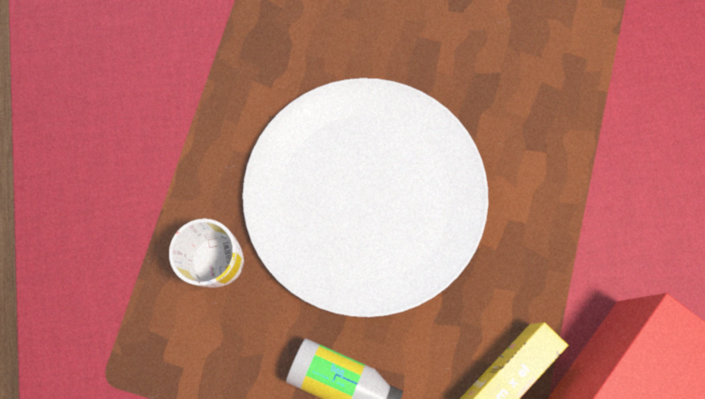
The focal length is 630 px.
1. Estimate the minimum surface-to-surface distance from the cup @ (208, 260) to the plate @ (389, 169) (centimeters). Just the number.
1.3
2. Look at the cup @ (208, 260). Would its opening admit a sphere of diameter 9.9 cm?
no
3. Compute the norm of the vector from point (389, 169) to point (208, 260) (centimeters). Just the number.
21.2
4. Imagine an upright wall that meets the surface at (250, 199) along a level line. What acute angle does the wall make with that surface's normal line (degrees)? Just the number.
32
